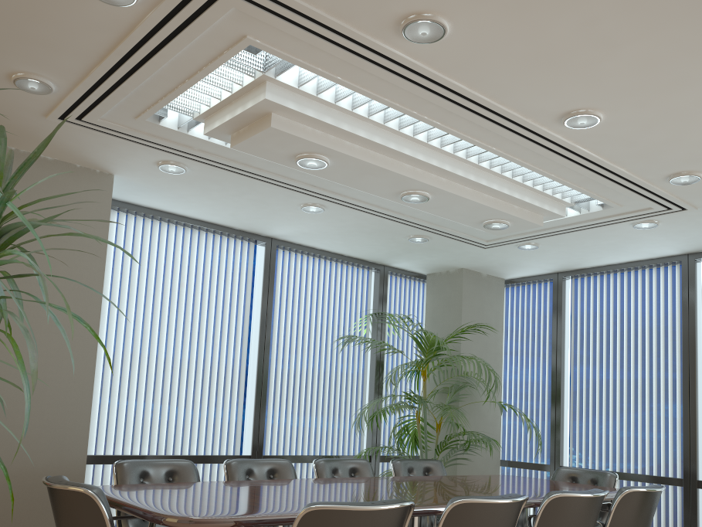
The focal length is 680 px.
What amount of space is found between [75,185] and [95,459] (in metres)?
2.32

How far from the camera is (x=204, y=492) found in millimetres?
3827

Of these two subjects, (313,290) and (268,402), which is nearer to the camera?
(268,402)

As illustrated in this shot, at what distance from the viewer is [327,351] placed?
7619 millimetres

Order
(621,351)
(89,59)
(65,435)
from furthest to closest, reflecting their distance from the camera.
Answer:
(621,351), (65,435), (89,59)

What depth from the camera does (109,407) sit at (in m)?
6.01

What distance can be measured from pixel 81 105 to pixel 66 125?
1.26ft

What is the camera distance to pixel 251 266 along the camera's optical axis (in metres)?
7.14

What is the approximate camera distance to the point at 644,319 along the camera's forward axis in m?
7.34

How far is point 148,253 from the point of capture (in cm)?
648

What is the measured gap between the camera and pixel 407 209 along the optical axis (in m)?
6.01

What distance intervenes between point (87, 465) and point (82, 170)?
2498mm

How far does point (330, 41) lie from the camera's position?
343cm

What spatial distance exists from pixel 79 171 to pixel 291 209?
1.79 m

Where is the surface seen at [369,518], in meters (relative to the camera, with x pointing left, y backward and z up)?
(-0.08, -2.91, -1.12)

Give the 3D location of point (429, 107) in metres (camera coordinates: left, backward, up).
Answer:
(-0.46, -4.09, 0.90)

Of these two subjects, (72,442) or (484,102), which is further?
(72,442)

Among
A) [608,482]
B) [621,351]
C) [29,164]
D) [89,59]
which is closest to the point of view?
[29,164]

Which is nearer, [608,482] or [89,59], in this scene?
[89,59]

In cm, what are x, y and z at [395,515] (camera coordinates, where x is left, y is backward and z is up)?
(-21, -302, -115)

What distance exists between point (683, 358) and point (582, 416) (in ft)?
4.51

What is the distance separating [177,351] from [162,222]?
1.24m

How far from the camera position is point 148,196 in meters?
6.05
